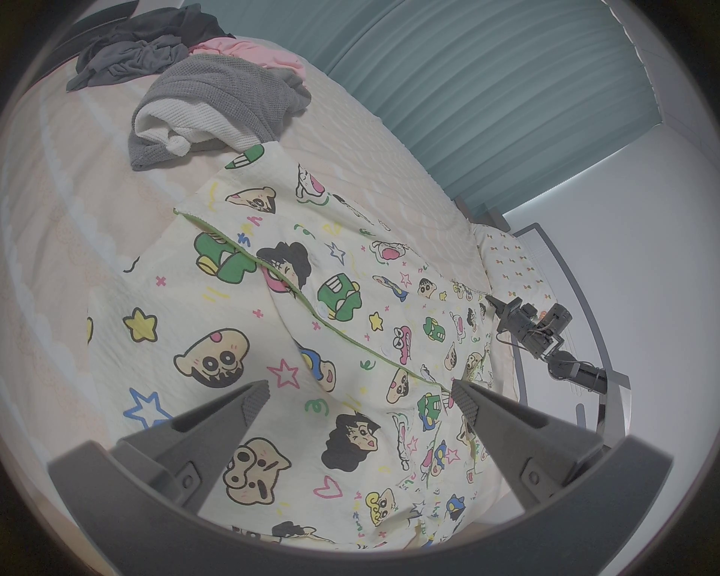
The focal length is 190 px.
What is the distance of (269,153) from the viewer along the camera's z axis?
145 millimetres

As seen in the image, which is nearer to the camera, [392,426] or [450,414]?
[392,426]

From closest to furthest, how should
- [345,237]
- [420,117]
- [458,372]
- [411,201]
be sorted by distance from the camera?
[345,237] < [458,372] < [411,201] < [420,117]

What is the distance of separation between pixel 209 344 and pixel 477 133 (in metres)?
1.66

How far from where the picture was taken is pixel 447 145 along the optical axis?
1094mm

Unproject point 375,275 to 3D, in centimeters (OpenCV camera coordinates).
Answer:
(2.0, -1.6, 23.5)

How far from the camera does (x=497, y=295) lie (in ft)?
2.57

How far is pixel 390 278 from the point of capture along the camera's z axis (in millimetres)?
259

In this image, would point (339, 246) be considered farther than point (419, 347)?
No

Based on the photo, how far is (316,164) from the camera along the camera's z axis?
0.27 m

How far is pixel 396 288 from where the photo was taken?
0.26 m

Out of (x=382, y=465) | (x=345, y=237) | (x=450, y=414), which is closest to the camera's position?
(x=382, y=465)

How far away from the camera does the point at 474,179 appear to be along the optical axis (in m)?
1.25

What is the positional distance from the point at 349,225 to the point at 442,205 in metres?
0.77

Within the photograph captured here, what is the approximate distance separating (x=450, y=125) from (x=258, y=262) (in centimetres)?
151.8

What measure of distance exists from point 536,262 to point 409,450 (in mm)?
1345

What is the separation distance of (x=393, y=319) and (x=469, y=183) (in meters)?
1.60

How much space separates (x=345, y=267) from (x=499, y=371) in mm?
607

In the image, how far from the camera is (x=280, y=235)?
150 millimetres

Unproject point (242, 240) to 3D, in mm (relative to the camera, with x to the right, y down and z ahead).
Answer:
(-86, -35, 128)

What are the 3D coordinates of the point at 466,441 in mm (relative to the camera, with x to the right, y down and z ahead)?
(171, 246, 235)

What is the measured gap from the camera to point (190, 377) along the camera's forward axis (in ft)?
0.29

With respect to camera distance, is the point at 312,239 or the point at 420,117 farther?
the point at 420,117
